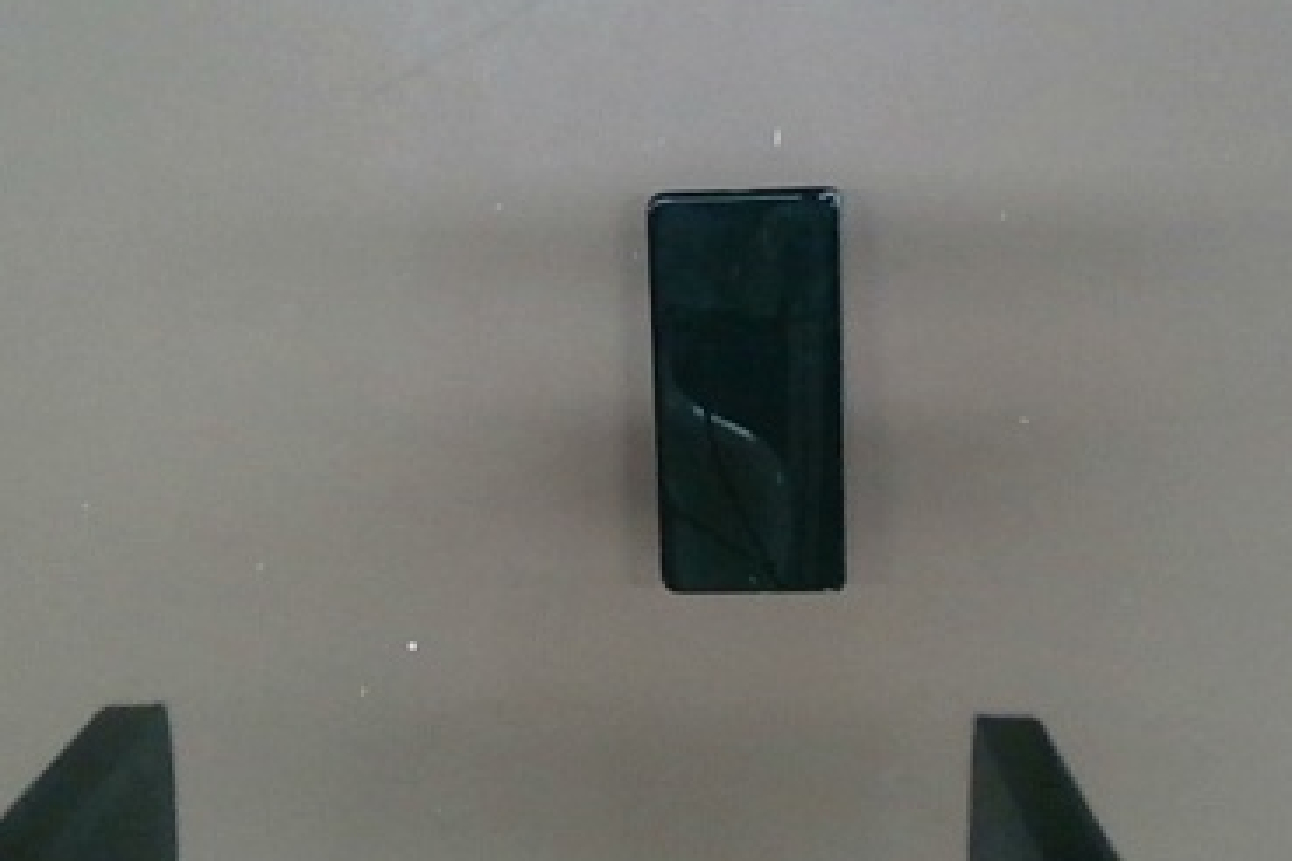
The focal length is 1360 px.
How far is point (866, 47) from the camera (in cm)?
50.2
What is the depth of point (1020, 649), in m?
0.541
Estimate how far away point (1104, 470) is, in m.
0.527
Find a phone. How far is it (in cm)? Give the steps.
Position in the image: (747, 264)
Endpoints: (743, 194), (752, 589)
Size in pixels = sqrt((752 - 743)^2 + (589 - 194)^2) = 395 px
True size ≈ 15.4 cm
Depth = focal length * true size / size in pixels = 1360 * 15.4 / 395 = 53.0 cm
